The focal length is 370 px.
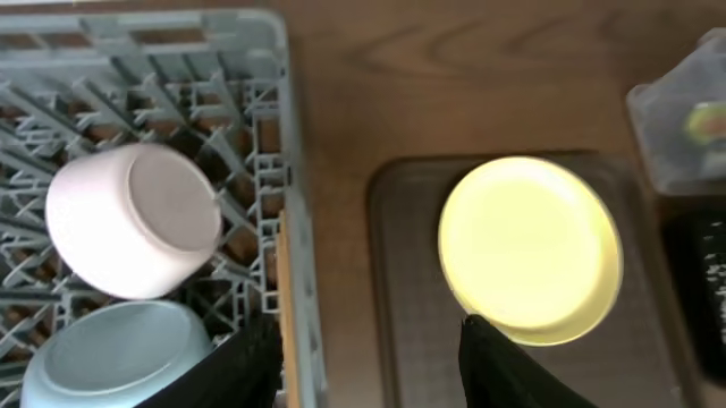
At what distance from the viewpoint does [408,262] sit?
1.198 feet

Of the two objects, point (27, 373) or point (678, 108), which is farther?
point (678, 108)

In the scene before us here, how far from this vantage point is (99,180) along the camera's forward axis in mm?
234

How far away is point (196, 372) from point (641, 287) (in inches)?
17.72

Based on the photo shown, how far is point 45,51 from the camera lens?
1.075 feet

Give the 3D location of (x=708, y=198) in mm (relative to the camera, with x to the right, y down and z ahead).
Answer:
(388, -6, 414)

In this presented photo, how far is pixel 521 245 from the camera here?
37.6cm

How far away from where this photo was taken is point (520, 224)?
0.382 meters

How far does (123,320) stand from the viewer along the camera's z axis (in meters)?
0.254

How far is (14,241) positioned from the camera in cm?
32.4

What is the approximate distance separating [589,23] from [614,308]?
357 millimetres

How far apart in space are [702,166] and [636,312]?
187 mm

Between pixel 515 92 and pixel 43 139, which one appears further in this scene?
pixel 515 92

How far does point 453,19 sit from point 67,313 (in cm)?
50.5

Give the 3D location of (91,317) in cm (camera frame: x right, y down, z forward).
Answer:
(-19.0, 7.9, 25.2)

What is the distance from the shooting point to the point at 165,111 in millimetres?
366

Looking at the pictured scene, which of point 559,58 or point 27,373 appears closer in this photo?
point 27,373
